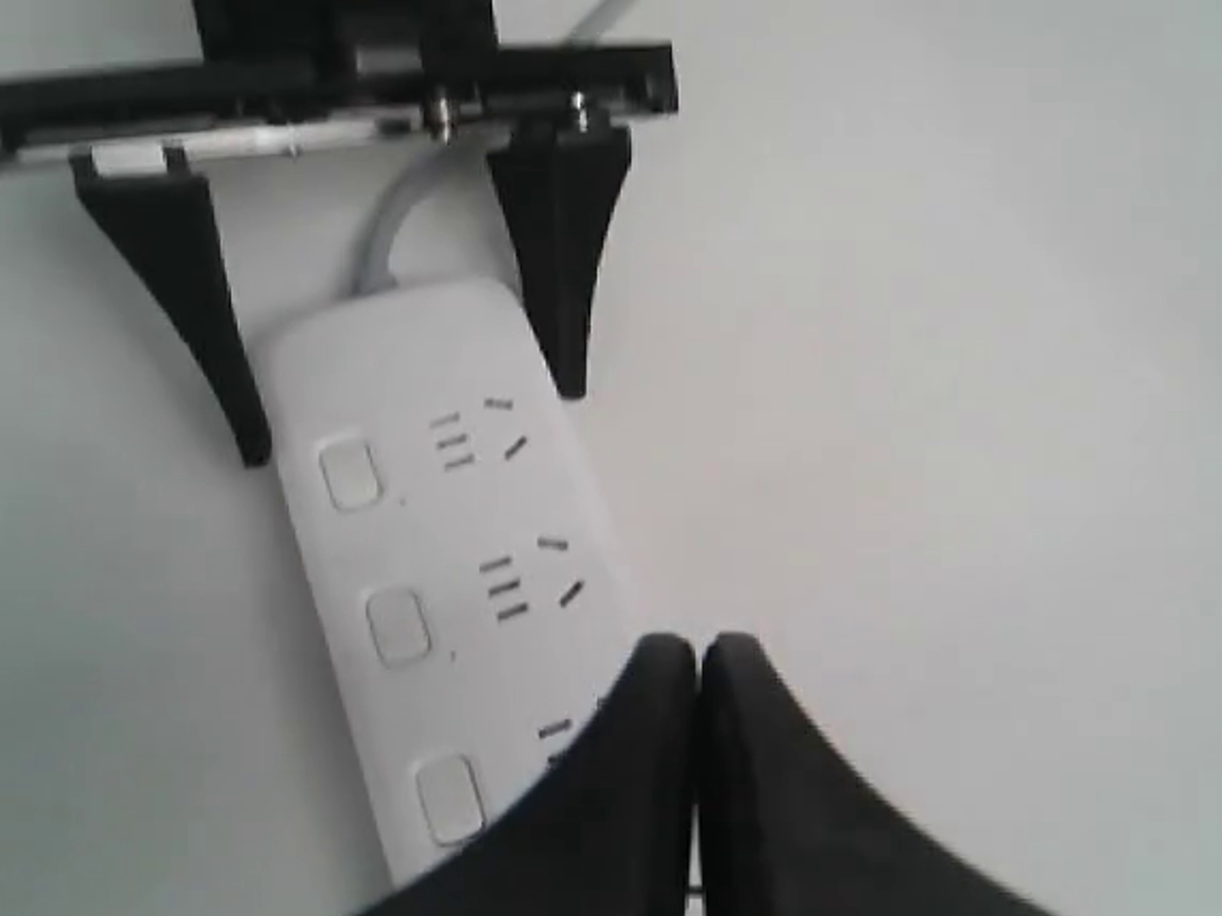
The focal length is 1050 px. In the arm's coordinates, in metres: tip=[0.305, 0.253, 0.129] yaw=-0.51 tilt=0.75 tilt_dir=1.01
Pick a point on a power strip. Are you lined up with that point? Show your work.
Power strip: at (482, 621)
Where the gripper would land if lowered vertically: (650, 839)
Error right in the image: about -0.041 m
Error up in the image: about 0.046 m
Image right, in the arm's axes = (cos(yaw), sin(yaw)) = (cos(-0.51), sin(-0.51)) = (0.873, -0.488)
Image up, in the arm's axes = (-sin(yaw), cos(yaw)) = (0.488, 0.873)
Move = error right * image right + error up * image up = -0.041 * (0.873, -0.488) + 0.046 * (0.488, 0.873) = (-0.013, 0.060) m
New position = tip + move = (0.305, 0.253) + (-0.013, 0.060) = (0.292, 0.313) m
Length of the move = sqrt((-0.013)^2 + 0.060^2) = 0.061 m
Lined up (within 0.02 m)? 0.061 >= 0.02, so no
